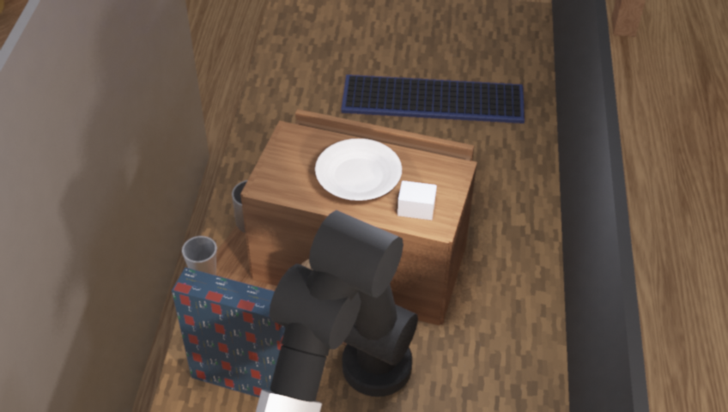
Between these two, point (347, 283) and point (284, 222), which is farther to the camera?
point (284, 222)

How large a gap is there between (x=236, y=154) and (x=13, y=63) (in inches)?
25.16

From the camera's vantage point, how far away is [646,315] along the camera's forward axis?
2.789 metres

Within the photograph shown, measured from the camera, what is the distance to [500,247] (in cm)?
203.7

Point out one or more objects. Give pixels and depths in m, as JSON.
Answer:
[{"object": "cup", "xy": [201, 254], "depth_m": 1.968}, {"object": "plate", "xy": [358, 169], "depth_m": 1.833}]

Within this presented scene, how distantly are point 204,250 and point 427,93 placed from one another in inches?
27.93

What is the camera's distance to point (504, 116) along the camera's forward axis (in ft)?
7.525

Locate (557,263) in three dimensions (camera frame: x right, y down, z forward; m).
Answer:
(0.400, 0.120, 2.009)

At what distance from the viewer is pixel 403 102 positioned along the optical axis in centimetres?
232.0

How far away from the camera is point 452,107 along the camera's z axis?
2308 millimetres

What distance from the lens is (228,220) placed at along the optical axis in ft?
6.837

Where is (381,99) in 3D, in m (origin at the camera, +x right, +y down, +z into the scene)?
(0.042, -0.256, 2.327)

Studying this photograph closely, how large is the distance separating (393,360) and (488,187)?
1.947 feet

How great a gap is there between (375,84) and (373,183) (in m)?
0.610

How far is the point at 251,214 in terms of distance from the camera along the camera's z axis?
1820mm

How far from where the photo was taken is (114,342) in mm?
2371

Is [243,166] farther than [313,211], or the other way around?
[243,166]

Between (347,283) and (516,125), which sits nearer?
(347,283)
